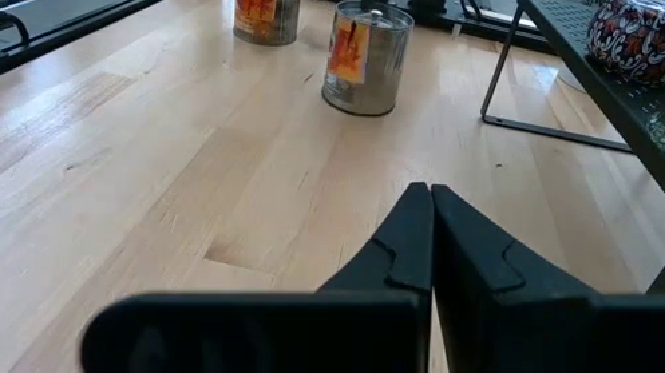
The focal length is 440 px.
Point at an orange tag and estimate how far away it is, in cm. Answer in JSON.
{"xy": [347, 64], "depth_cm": 39.1}
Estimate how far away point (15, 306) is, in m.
0.202
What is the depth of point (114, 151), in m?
0.301
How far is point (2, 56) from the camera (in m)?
0.345
